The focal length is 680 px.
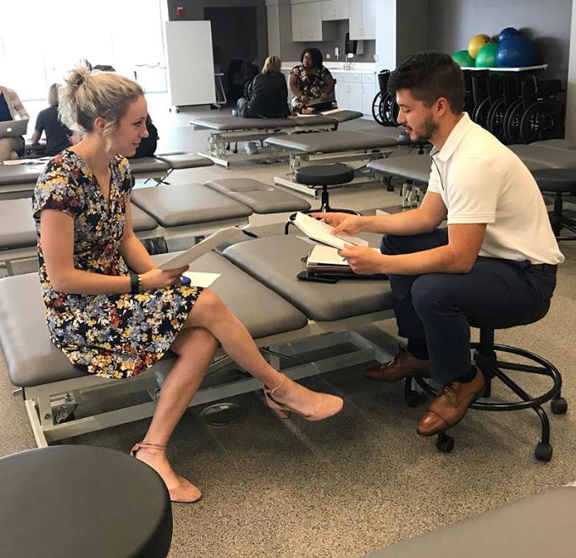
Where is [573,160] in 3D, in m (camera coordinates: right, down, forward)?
(1.81, -0.75, 4.34)

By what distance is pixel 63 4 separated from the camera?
13.6 m

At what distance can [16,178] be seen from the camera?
14.9 ft

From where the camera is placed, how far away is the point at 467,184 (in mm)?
1937

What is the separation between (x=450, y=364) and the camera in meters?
2.03

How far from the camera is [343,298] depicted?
2.23m

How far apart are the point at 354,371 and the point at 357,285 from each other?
1.65ft

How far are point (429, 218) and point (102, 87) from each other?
113 centimetres

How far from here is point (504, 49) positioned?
7762mm

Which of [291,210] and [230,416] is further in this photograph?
[291,210]

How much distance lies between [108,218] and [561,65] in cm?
721

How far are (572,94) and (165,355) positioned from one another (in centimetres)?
631

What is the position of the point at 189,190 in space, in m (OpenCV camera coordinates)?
(-0.58, -0.52, 4.00)

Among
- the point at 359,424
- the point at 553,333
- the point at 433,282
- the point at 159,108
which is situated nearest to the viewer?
the point at 433,282

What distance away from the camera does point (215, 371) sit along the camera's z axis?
256 cm

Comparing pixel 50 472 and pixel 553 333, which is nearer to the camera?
pixel 50 472

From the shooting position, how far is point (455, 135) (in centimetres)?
203

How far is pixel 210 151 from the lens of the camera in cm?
758

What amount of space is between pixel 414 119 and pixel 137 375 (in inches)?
44.1

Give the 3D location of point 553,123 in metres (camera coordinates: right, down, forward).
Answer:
(2.80, -1.64, 7.21)

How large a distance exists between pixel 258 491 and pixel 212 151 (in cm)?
586

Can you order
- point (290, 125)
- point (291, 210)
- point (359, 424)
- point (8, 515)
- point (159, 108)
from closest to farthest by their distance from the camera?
point (8, 515) < point (359, 424) < point (291, 210) < point (290, 125) < point (159, 108)

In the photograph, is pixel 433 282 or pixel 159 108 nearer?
pixel 433 282
